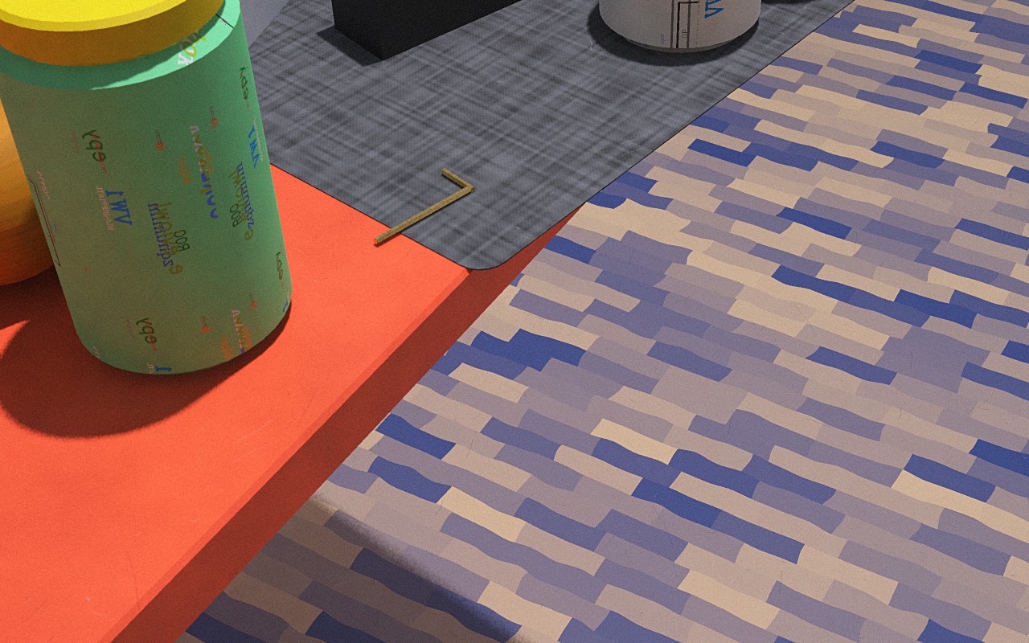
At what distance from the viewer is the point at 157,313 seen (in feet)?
1.602

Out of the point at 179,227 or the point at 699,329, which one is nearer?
the point at 179,227

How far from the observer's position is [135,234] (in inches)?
18.33

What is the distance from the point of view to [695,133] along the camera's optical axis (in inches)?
77.95

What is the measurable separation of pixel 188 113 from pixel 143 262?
0.057m

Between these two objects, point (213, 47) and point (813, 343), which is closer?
point (213, 47)

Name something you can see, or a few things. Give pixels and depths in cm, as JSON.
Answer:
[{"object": "hex key", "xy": [431, 209], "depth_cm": 57.8}]

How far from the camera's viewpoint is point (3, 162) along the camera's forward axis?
513mm

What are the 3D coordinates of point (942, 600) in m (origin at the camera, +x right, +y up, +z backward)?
(0.410, -0.268, -1.373)

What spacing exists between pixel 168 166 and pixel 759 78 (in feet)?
5.632

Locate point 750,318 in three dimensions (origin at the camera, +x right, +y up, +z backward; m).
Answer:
(0.278, 0.003, -1.688)

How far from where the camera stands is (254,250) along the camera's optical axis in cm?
49.7

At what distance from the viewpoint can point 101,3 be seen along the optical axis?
42.7cm

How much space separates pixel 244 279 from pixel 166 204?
0.047m

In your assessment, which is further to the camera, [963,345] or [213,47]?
[963,345]

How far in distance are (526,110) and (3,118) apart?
22.3 cm

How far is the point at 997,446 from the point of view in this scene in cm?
152.0

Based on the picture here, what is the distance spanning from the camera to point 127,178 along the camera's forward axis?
1.481ft
